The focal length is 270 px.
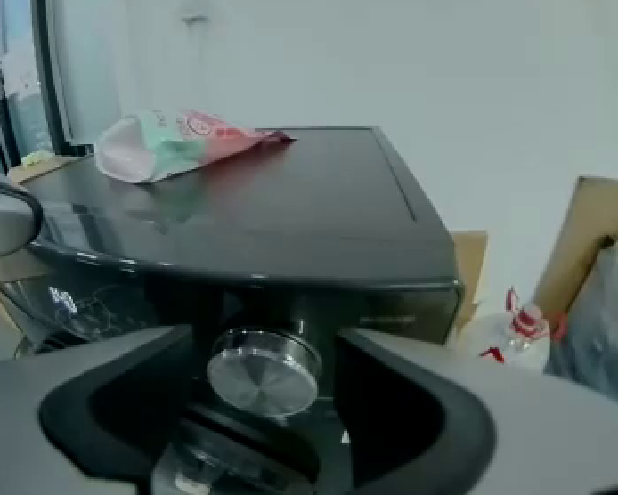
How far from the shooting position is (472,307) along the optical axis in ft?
3.511

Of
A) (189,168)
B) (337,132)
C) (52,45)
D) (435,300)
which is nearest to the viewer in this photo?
(435,300)

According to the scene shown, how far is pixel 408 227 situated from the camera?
0.172 metres

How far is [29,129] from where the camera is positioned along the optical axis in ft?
3.940

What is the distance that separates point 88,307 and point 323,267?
0.581 feet

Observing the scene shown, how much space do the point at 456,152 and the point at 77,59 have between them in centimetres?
196.2

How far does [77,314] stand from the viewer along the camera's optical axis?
17.1 centimetres

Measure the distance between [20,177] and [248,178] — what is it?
61.29 inches

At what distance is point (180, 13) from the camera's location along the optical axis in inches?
23.88

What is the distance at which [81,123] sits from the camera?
1.175 meters

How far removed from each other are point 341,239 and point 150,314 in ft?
0.418

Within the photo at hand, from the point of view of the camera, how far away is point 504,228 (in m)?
0.880

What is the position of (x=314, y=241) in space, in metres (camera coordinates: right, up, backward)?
(0.003, 0.004, -0.159)

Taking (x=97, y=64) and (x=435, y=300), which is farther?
(x=97, y=64)

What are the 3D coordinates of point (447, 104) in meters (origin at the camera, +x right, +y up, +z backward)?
(0.425, 0.402, -0.694)

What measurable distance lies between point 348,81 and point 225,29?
42.4 cm

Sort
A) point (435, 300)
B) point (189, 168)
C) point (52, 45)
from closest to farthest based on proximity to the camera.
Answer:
point (435, 300)
point (189, 168)
point (52, 45)

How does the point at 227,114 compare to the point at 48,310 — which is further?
the point at 227,114

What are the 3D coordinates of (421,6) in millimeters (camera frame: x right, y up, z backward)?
(343, 640, -549)

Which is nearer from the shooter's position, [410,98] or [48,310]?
[48,310]

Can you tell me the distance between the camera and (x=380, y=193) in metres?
0.219

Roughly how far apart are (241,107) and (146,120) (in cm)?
64.9

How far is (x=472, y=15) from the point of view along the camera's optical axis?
21.20 inches
